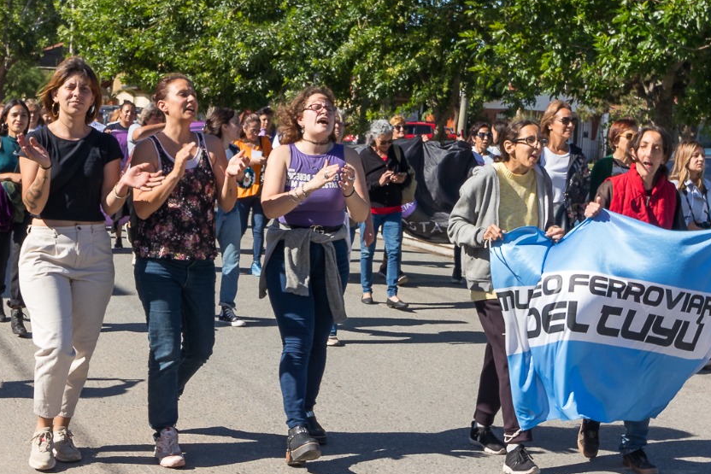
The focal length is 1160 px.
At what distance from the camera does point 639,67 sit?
13.9 m

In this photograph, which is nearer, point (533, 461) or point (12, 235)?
point (533, 461)

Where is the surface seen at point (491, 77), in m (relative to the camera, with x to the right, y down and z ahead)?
(2.04, -2.39, 17.28)

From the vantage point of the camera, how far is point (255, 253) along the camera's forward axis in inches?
478

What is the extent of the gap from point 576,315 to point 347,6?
16.6 m

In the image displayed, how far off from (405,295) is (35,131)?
7068mm

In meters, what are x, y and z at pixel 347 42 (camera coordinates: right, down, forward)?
(-0.15, -3.68, 21.72)

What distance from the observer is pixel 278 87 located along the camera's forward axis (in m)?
25.4

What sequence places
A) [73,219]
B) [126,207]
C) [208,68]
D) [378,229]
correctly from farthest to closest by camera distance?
[208,68] → [378,229] → [126,207] → [73,219]

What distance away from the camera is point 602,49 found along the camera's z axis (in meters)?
13.7

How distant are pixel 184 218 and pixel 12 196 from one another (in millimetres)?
3711

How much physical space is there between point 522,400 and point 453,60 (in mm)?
14819

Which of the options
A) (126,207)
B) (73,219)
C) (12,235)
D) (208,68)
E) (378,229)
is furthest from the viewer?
(208,68)

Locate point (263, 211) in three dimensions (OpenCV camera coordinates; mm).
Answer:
(-447, -125, 5627)

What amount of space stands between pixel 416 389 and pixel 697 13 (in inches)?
271

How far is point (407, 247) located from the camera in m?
17.3

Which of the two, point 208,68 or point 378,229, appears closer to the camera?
point 378,229

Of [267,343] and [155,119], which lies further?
[267,343]

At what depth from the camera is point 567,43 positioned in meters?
14.4

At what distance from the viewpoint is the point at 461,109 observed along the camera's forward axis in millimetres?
25350

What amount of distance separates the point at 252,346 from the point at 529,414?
136 inches

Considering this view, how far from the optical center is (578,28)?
47.0 ft

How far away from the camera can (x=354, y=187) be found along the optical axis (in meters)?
5.81
